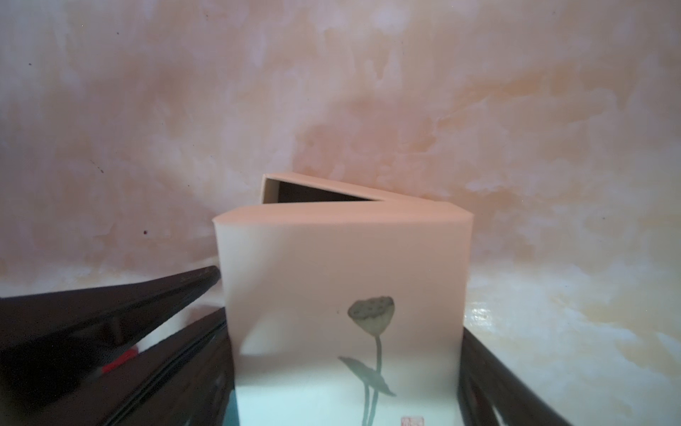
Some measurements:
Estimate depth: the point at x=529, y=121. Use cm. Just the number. 11.6
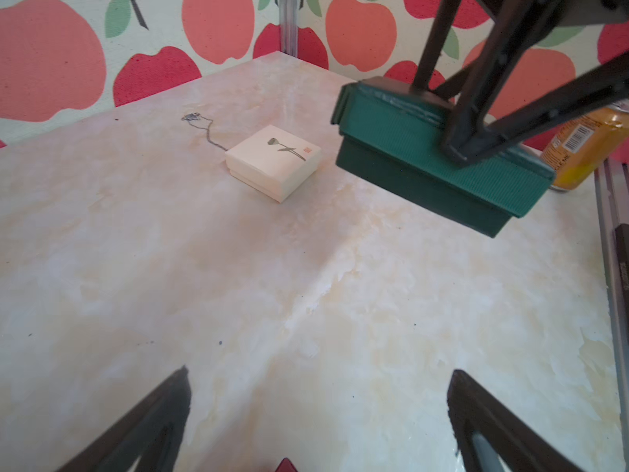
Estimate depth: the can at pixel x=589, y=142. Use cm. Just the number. 33.7
